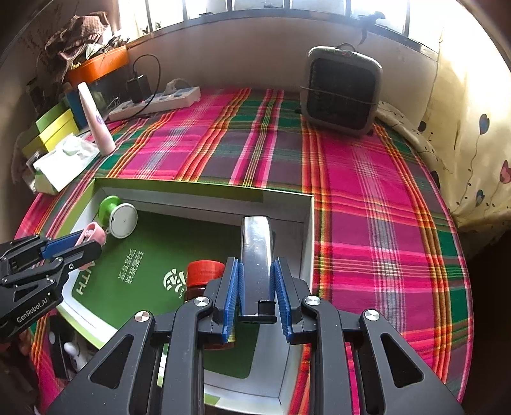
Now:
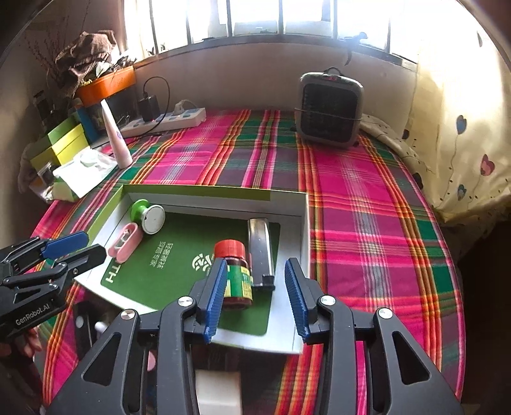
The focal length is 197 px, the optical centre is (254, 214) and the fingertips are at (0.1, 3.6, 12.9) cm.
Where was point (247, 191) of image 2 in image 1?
[235, 190]
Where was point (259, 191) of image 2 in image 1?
[249, 190]
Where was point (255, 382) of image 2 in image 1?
out of view
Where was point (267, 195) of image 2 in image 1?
[260, 195]
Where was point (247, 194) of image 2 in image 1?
[234, 193]
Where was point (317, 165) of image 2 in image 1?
[325, 155]
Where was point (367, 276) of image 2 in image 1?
[380, 306]
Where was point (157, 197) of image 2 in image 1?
[131, 193]
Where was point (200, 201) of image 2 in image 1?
[178, 200]
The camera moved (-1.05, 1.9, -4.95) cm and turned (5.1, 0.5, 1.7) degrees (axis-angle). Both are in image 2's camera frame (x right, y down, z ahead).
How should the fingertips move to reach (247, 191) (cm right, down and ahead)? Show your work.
In image 1: (235, 190)
Lens distortion: small
With the camera's turn undone = (235, 190) rotated by (-5.1, -0.5, -1.7) degrees = (233, 208)
Disparity in y = 208 - 191 = 17 px
Pixels from centre = 208 - 214 = -6 px
Depth = (focal length · move down - pixels from centre · move ahead) / disparity = (197 · 1.9 - (-6) · (-4.95)) / 17 = (374.3 - 29.7) / 17 = 344.6 / 17 = 20.3 cm
Right of the camera = (x - centre x) · depth / focal length = (247 - 254) · 20.3 / 197 = -0.7 cm
Down from the camera = (y - centre y) · depth / focal length = (191 - 214) · 20.3 / 197 = -2.4 cm
Offset = (right, down, depth) - fingertips = (-0.7, -2.4, 20.3) - (0.1, 3.6, 12.9) = (-0.8, -6.0, 7.4) cm
If I closed now, would that point be between the fingertips? no
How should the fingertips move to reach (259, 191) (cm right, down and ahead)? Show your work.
In image 1: (249, 190)
Lens distortion: small
With the camera's turn undone = (249, 190) rotated by (-5.1, -0.5, -1.7) degrees = (247, 208)
Disparity in y = 208 - 191 = 17 px
Pixels from centre = 208 - 214 = -6 px
Depth = (focal length · move down - pixels from centre · move ahead) / disparity = (197 · 1.9 - (-6) · (-4.95)) / 17 = (374.3 - 29.7) / 17 = 344.6 / 17 = 20.3 cm
Right of the camera = (x - centre x) · depth / focal length = (259 - 254) · 20.3 / 197 = 0.5 cm
Down from the camera = (y - centre y) · depth / focal length = (191 - 214) · 20.3 / 197 = -2.4 cm
Offset = (right, down, depth) - fingertips = (0.5, -2.4, 20.3) - (0.1, 3.6, 12.9) = (0.4, -6.0, 7.4) cm
If I closed now, would that point be between the fingertips? no
